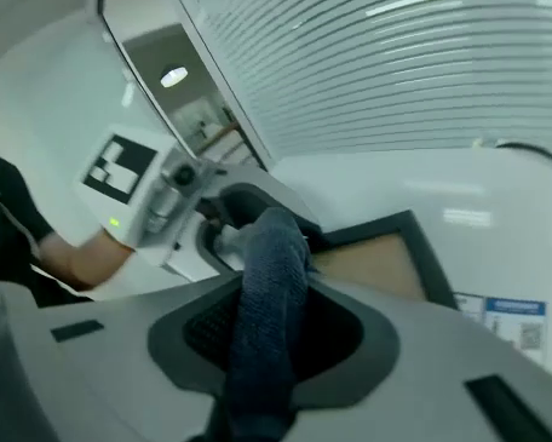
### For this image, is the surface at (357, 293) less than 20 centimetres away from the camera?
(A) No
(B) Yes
(B)

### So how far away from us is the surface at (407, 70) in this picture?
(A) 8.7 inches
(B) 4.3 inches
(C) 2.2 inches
(A)

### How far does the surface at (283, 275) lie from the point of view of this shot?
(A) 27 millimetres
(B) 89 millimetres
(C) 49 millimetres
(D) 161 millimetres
(B)

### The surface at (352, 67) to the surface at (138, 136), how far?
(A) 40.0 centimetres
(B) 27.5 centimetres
(A)

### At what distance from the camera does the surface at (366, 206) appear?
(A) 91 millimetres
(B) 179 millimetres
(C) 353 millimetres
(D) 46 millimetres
(B)

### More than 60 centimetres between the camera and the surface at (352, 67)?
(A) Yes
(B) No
(B)

